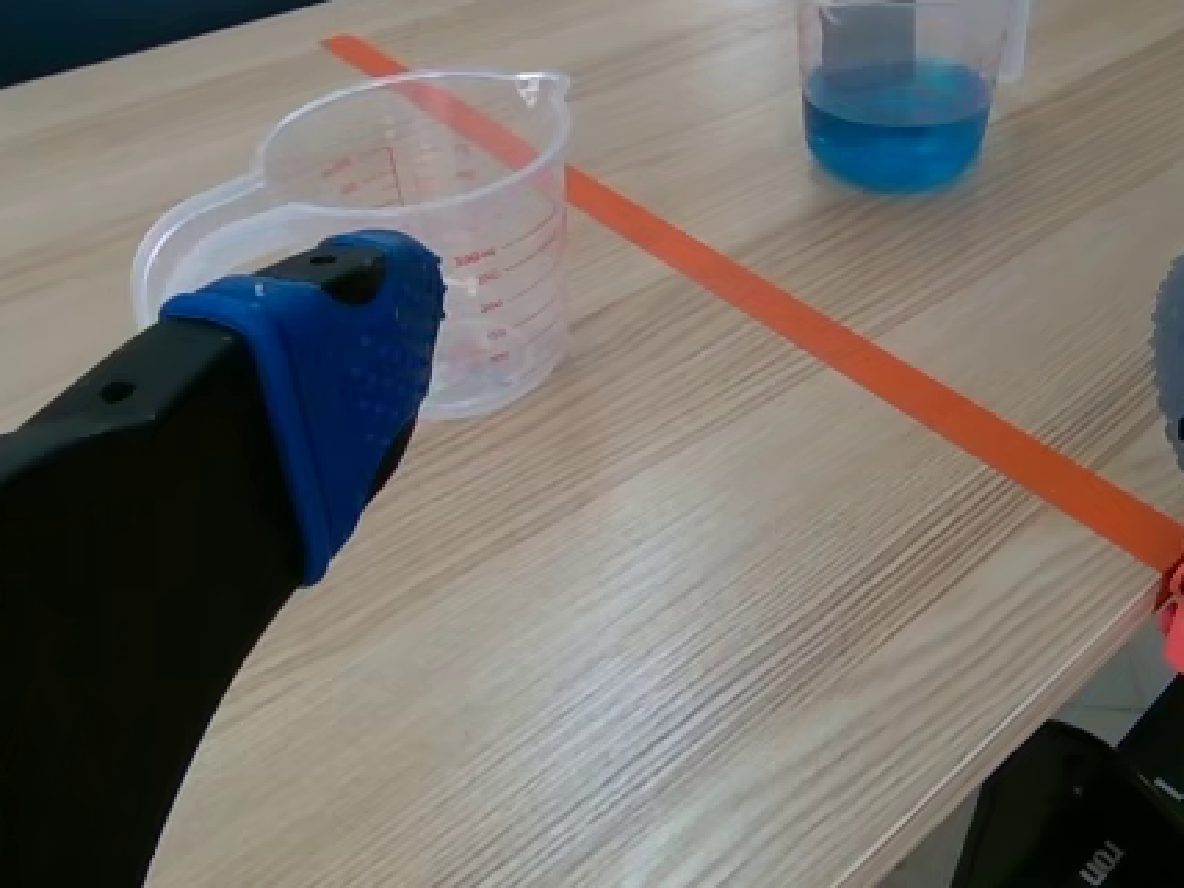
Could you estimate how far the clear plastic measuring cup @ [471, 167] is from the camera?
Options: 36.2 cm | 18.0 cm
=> 36.2 cm
